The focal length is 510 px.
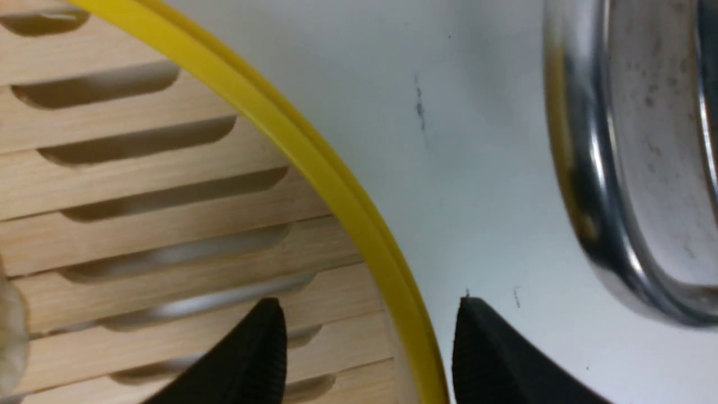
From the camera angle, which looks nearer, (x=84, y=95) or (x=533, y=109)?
(x=84, y=95)

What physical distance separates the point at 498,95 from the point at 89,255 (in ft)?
0.406

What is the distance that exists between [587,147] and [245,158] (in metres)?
0.077

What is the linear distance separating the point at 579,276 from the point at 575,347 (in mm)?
25

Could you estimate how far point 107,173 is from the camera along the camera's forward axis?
11.8cm

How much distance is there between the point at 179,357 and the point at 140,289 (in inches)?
0.78

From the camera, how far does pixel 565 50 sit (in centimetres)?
7.7

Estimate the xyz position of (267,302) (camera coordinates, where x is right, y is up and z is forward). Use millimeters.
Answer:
(-21, -21, 112)

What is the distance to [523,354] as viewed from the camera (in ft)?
0.290

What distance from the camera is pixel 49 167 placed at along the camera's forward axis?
0.379 ft

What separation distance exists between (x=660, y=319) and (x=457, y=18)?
103 mm

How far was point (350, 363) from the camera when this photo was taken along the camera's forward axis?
0.134 meters

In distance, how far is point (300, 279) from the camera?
0.129 meters

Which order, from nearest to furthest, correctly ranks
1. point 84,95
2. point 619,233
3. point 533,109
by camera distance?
1. point 619,233
2. point 84,95
3. point 533,109

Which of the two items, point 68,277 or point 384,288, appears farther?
point 68,277

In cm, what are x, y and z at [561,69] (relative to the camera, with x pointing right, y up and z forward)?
(3.1, 2.1, 7.8)

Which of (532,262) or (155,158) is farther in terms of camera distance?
(532,262)

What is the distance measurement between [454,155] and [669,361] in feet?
0.368

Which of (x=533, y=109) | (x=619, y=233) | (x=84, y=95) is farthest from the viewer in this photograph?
(x=533, y=109)

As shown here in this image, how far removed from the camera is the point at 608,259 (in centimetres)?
8.4

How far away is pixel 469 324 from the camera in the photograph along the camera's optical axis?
0.104 m

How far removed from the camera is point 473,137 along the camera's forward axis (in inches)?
6.29

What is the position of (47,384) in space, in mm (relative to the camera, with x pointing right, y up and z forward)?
(-75, -42, 121)
